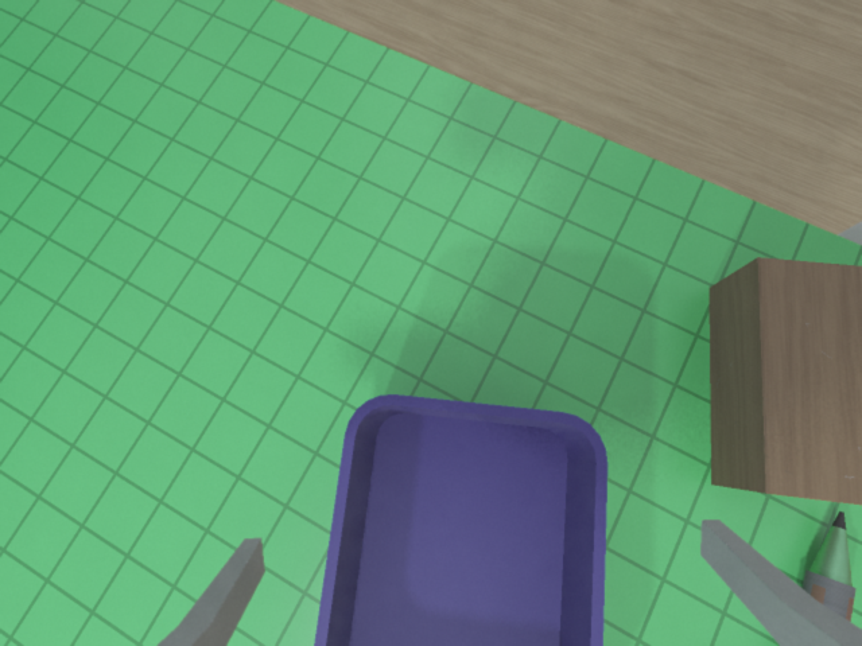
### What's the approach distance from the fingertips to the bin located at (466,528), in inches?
4.3 inches

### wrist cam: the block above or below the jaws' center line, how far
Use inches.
0.7 inches up

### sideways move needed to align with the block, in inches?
5.3 inches to the right

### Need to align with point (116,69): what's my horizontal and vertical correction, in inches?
8.3 inches to the left, 7.2 inches up

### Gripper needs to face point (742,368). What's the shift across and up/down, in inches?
4.9 inches to the right, 0.7 inches up

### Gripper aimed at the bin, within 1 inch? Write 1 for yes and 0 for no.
0

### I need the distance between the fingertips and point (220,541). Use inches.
7.0 inches

